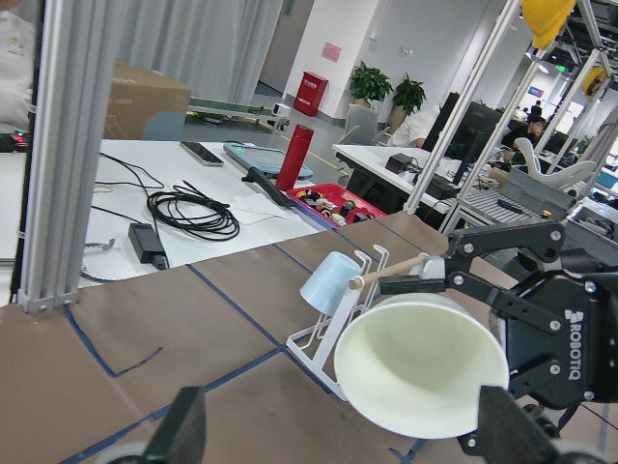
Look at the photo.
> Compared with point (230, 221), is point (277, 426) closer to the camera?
yes
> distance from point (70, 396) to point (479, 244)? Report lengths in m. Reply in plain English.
distance from point (70, 396) to point (479, 244) is roughly 0.460 m
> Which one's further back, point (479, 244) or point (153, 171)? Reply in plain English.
Of point (479, 244) and point (153, 171), the one sitting further away is point (153, 171).
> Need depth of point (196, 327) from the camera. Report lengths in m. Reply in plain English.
The distance from the camera to point (196, 327) comes out to 0.655 m.
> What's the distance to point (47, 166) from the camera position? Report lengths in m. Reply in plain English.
The z-distance from the camera to point (47, 166) is 0.489 m.
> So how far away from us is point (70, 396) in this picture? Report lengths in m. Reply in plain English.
Seen from the camera, point (70, 396) lies at a depth of 0.491 m.
